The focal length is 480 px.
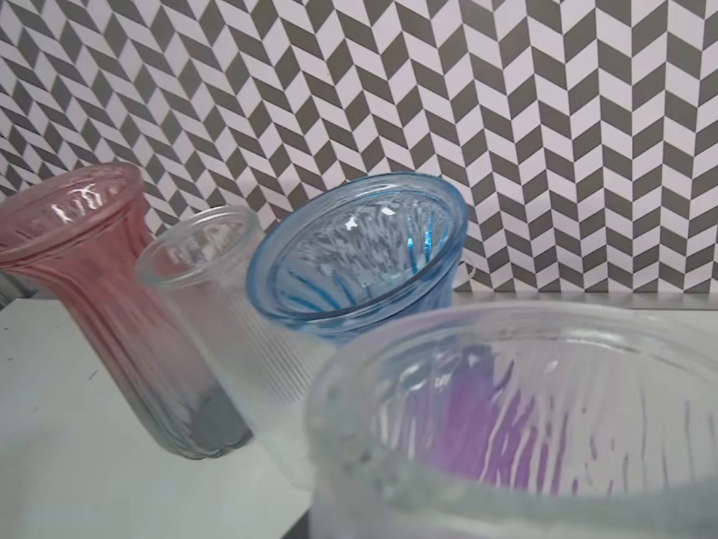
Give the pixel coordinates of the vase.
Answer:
(551, 463)

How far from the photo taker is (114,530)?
16.94 inches

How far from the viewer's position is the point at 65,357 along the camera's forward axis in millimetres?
618

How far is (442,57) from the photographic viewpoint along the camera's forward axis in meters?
0.38

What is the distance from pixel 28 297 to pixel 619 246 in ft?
2.39

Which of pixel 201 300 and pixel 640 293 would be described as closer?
pixel 201 300

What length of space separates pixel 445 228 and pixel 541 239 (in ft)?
0.87

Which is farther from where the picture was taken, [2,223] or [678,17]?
[2,223]

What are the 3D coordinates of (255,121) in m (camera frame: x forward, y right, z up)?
(0.502, -0.093, 0.136)

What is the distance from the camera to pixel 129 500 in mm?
446

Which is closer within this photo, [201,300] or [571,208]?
[201,300]

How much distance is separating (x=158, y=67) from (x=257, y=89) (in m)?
0.10

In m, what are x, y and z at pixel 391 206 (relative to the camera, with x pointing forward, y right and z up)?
(0.245, 0.019, 0.030)

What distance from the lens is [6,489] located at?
0.50 metres

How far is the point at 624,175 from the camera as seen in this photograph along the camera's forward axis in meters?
0.37

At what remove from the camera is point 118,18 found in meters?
0.49

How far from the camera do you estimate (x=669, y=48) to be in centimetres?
30.2

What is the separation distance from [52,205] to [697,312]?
50.1cm
